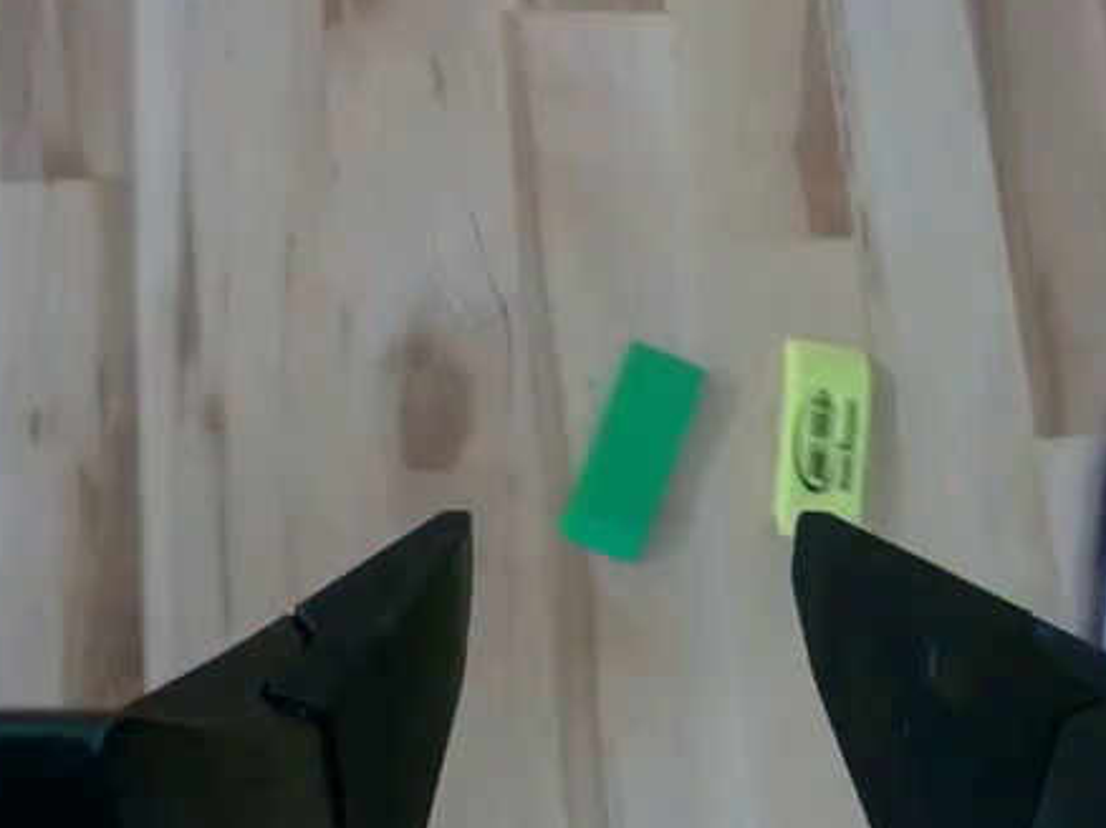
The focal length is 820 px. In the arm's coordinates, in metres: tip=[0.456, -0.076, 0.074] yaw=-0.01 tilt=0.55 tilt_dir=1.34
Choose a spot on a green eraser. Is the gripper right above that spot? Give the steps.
Green eraser: pixel (609, 513)
Where the gripper would land: (571, 558)
Gap right in the image ≈ 0.009 m
Gap up in the image ≈ 0.010 m
Image right, in the arm's axes = (cos(yaw), sin(yaw)) = (cos(-0.01), sin(-0.01)) = (1.000, -0.010)
Image up, in the arm's axes = (-sin(yaw), cos(yaw)) = (0.010, 1.000)
Move = gap right · image right + gap up · image up = 0.009 · (1.000, -0.010) + 0.010 · (0.010, 1.000) = (0.009, 0.010) m
Target = tip + move = (0.456, -0.076) + (0.009, 0.010) = (0.465, -0.066) m
Length of the move = √(0.009² + 0.010²) = 0.013 m
Lined up (within 0.02 m)? 0.013 < 0.02, so yes
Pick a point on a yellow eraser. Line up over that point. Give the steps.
Yellow eraser: pixel (824, 443)
Where the gripper would land: (571, 558)
Gap right in the image ≈ 0.063 m
Gap up in the image ≈ 0.028 m
Image right, in the arm's axes = (cos(yaw), sin(yaw)) = (cos(-0.01), sin(-0.01)) = (1.000, -0.010)
Image up, in the arm's axes = (-sin(yaw), cos(yaw)) = (0.010, 1.000)
Move = gap right · image right + gap up · image up = 0.063 · (1.000, -0.010) + 0.028 · (0.010, 1.000) = (0.063, 0.027) m
Target = tip + move = (0.456, -0.076) + (0.063, 0.027) = (0.519, -0.049) m
Length of the move = √(0.063² + 0.027²) = 0.069 m
Lined up before moving (within 0.02 m)? 0.069 ≥ 0.02, so no
